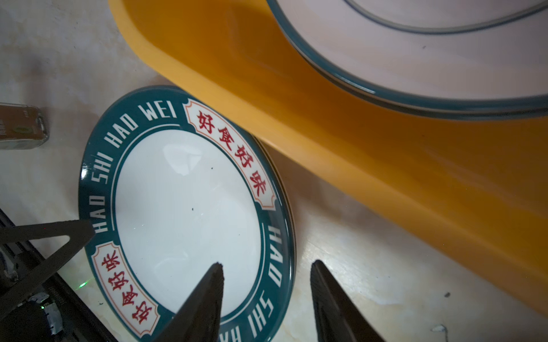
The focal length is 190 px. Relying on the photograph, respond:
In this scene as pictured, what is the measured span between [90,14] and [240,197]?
0.232 m

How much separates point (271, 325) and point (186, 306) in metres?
0.077

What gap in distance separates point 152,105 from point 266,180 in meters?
0.100

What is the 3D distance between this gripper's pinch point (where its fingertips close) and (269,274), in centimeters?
3.5

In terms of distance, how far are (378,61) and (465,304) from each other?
0.440ft

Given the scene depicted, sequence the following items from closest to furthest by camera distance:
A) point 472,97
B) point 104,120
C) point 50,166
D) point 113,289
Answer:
point 472,97, point 104,120, point 113,289, point 50,166

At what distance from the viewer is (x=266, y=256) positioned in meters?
0.126

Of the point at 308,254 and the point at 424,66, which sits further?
the point at 308,254

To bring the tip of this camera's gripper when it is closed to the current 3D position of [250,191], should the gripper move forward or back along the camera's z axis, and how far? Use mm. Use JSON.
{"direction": "forward", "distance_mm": 34}

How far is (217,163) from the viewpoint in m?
0.139

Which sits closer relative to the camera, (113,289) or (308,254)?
(308,254)

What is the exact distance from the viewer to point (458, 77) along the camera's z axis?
0.259 ft

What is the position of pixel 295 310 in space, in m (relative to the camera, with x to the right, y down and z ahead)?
(0.021, 0.105, 0.144)

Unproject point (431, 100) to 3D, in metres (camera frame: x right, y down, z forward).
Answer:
(0.066, -0.023, 0.077)

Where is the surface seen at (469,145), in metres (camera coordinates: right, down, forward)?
(0.103, -0.008, 0.097)

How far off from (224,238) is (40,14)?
1.052ft

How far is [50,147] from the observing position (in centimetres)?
23.9

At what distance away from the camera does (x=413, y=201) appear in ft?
0.165

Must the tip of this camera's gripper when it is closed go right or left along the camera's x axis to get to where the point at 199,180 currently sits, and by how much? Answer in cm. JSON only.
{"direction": "left", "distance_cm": 5.0}

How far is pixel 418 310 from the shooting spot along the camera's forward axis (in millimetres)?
116

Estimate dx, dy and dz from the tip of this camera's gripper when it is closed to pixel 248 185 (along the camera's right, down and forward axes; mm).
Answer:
(-11, -36, 34)

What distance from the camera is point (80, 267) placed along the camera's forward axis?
9.54 inches

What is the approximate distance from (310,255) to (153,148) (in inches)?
5.73

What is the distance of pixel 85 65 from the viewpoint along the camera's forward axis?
0.199 metres

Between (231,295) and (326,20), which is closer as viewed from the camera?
(326,20)

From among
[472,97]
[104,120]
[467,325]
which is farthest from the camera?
[104,120]

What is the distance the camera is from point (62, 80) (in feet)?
0.710
